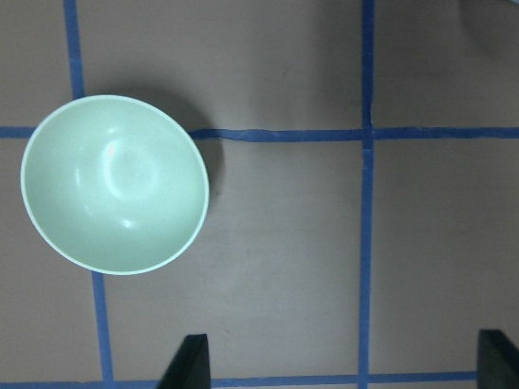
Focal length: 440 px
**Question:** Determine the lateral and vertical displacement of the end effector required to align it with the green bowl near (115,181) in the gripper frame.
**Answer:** left: 0.176 m, up: 0.035 m

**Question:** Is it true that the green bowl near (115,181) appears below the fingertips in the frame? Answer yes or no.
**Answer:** no

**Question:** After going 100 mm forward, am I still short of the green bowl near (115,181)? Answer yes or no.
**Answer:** yes

